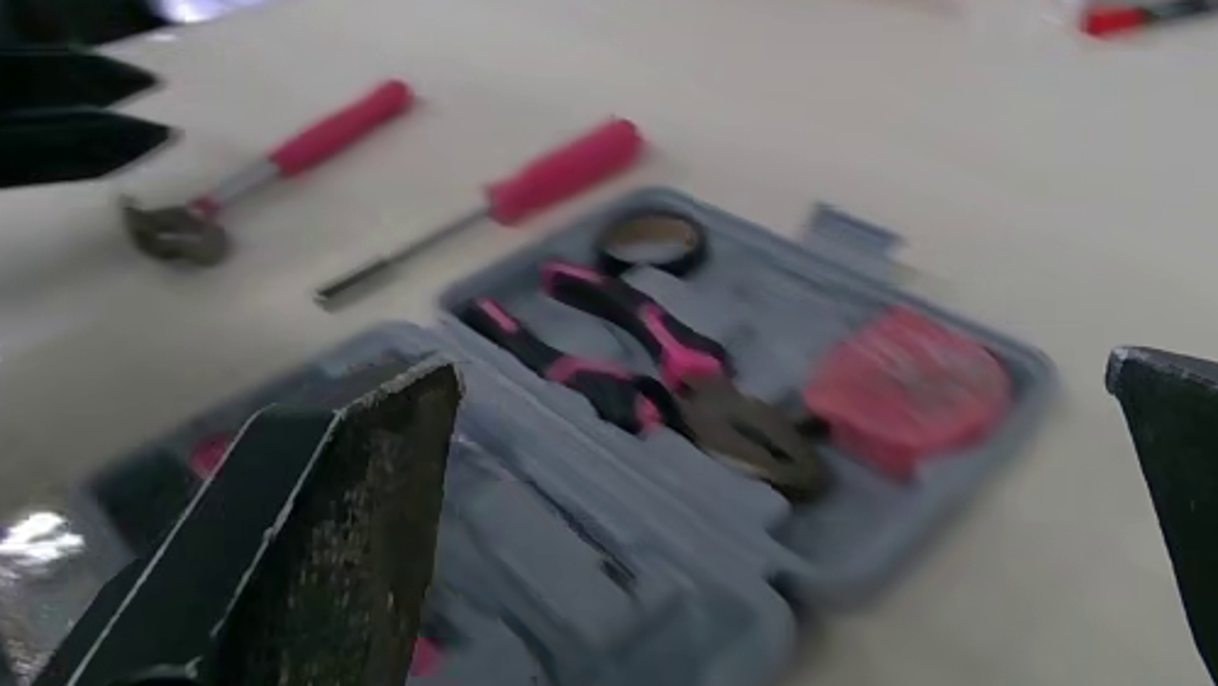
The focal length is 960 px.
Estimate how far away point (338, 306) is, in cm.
38.4
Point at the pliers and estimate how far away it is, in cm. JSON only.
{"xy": [696, 399], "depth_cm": 29.8}
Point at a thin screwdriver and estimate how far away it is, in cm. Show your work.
Position in the image: (599, 155)
Edges: (315, 301), (638, 133)
Span in pixels = √((638 - 315)² + (301 - 133)²) = 364 px
Actual span ≈ 16.3 cm
Depth = focal length · actual span / span in pixels = 960 · 16.3 / 364 = 43.0 cm
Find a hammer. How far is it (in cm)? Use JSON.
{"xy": [186, 233], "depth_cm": 42.7}
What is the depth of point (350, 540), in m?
0.072
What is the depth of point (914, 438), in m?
0.276
